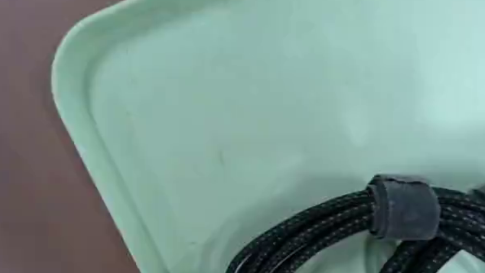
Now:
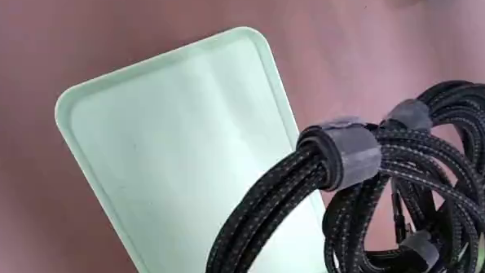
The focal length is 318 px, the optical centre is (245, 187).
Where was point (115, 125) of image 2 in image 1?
[181, 108]
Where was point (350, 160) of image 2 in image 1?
moved
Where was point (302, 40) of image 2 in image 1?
out of view
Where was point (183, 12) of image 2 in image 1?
out of view
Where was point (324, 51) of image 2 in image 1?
out of view
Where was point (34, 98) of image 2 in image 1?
[19, 45]
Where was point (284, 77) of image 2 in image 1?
out of view
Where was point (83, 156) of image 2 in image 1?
[115, 172]
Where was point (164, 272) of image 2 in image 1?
out of view
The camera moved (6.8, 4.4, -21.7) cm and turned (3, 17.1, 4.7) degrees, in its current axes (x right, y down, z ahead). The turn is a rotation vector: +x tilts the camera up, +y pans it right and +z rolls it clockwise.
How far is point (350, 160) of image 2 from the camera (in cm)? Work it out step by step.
Same point in image 1: it moved, so can't triangulate
Depth ≈ 11.4 cm
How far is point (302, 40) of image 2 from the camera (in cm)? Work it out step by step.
Same point in image 1: out of view, so can't triangulate
Depth ≈ 42.3 cm
